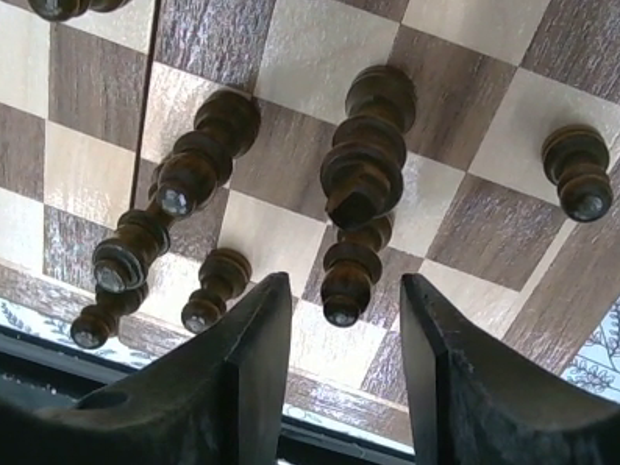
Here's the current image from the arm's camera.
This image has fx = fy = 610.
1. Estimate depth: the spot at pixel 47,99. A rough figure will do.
18 centimetres.
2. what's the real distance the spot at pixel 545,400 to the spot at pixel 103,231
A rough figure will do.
Just about 16 centimetres.
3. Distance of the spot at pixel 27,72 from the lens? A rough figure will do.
Looks like 17 centimetres.
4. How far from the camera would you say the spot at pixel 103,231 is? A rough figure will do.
About 20 centimetres from the camera.
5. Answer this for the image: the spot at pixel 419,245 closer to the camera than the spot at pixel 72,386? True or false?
True
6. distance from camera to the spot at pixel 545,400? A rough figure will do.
The spot at pixel 545,400 sits about 7 centimetres away.
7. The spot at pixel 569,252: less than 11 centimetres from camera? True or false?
False
